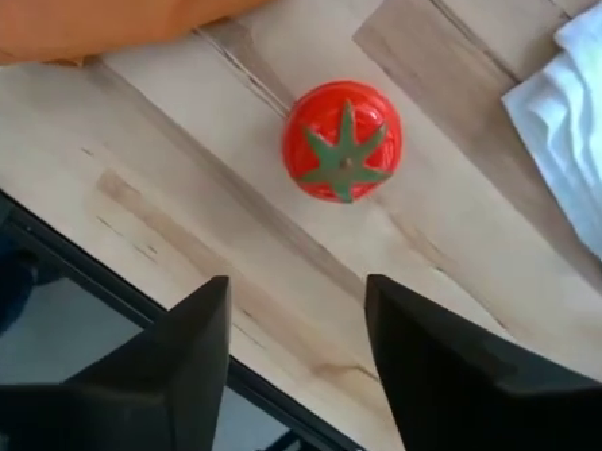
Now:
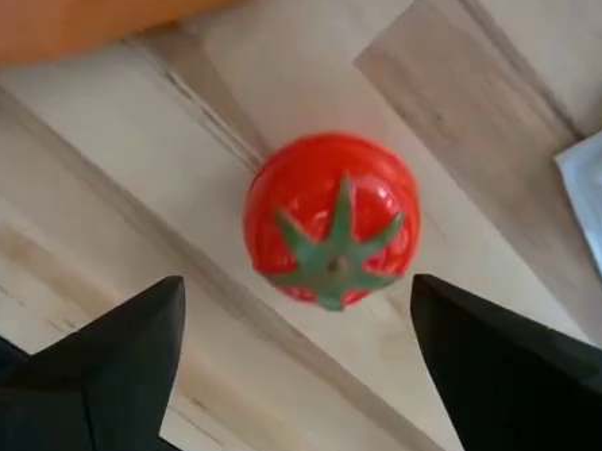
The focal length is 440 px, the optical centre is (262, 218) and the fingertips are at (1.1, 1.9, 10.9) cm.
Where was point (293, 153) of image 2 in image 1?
[313, 93]
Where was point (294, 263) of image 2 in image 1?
[317, 163]
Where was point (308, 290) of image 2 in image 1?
[327, 186]
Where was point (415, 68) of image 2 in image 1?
[394, 40]
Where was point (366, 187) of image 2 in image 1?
[362, 110]
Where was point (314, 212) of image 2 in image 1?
[329, 128]
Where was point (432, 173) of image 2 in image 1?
[414, 115]
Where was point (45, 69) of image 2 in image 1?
[141, 54]
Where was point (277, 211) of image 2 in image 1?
[304, 128]
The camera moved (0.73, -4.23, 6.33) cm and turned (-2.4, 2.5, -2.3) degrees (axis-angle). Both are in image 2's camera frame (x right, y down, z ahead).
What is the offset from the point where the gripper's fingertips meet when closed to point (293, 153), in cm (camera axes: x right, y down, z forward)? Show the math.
Match in image 1: (313, 93)
Lens distortion: small
Without the rotation = (313, 93) rotated by (2.4, -2.5, 2.3) degrees = (300, 75)
Shift in y = 75 - 153 = -78 px
Pixels from centre = 75 - 218 = -143 px
Depth = (focal length * move down - pixels from centre * move ahead) / shift = (440 * (-4.23) - (-143) * 6.33) / (-78) = (-1861.2 - (-905.19)) / (-78) = -956.01 / (-78) = 12.3 cm
Right of the camera = (x - centre x) * depth / focal length = (293 - 262) * 12.3 / 440 = 0.9 cm
Down from the camera = (y - centre y) * depth / focal length = (153 - 218) * 12.3 / 440 = -1.8 cm
From the fingertips = (right, down, depth) - fingertips = (0.9, -1.8, 12.3) - (1.1, 1.9, 10.9) = (-0.2, -3.7, 1.4) cm
If I closed now, would that point be between the fingertips? no
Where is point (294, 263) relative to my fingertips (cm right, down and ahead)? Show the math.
Match in image 1: (317, 163)
Lens distortion: small
Without the rotation = (317, 163) rotated by (2.4, -2.5, 2.3) degrees = (300, 146)
Shift in y = 146 - 263 = -117 px
Pixels from centre = 146 - 218 = -72 px
Depth = (focal length * move down - pixels from centre * move ahead) / shift = (440 * (-4.23) - (-72) * 6.33) / (-117) = (-1861.2 - (-455.76)) / (-117) = -1405.44 / (-117) = 12.0 cm
Right of the camera = (x - centre x) * depth / focal length = (294 - 262) * 12.0 / 440 = 0.9 cm
Down from the camera = (y - centre y) * depth / focal length = (263 - 218) * 12.0 / 440 = 1.2 cm
From the fingertips = (right, down, depth) - fingertips = (0.9, 1.2, 12.0) - (1.1, 1.9, 10.9) = (-0.2, -0.7, 1.1) cm
If I closed now, would that point be between the fingertips? maybe
